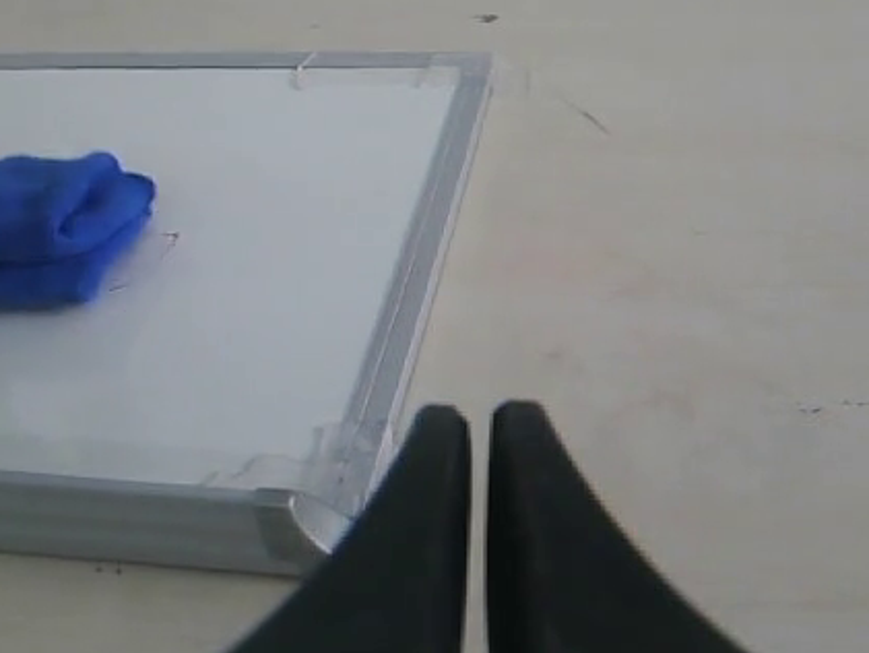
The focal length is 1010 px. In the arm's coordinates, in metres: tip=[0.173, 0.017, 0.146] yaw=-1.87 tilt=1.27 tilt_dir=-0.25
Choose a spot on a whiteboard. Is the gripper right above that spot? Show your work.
Whiteboard: at (285, 288)
Spot straight below the gripper: below the image
Offset right in the image ≈ -0.091 m
Offset up in the image ≈ 0.206 m
Image right, in the arm's axes = (cos(yaw), sin(yaw)) = (cos(-1.87), sin(-1.87)) = (-0.295, -0.956)
Image up, in the arm's axes = (-sin(yaw), cos(yaw)) = (0.956, -0.295)
Move = offset right · image right + offset up · image up = -0.091 · (-0.295, -0.956) + 0.206 · (0.956, -0.295) = (0.224, 0.026) m
New position = tip + move = (0.173, 0.017) + (0.224, 0.026) = (0.397, 0.043) m
Distance to move = √(0.224² + 0.026²) = 0.226 m
Lined up (within 0.02 m)? 0.226 ≥ 0.02, so no
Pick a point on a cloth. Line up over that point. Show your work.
Cloth: at (5, 232)
Spot straight below the gripper: below the image
Offset right in the image ≈ -0.187 m
Offset up in the image ≈ 0.211 m
Image right, in the arm's axes = (cos(yaw), sin(yaw)) = (cos(-1.87), sin(-1.87)) = (-0.295, -0.956)
Image up, in the arm's axes = (-sin(yaw), cos(yaw)) = (0.956, -0.295)
Move = offset right · image right + offset up · image up = -0.187 · (-0.295, -0.956) + 0.211 · (0.956, -0.295) = (0.257, 0.117) m
New position = tip + move = (0.173, 0.017) + (0.257, 0.117) = (0.430, 0.134) m
Distance to move = √(0.257² + 0.117²) = 0.282 m
Already lined up (within 0.02 m)? 0.282 ≥ 0.02, so no
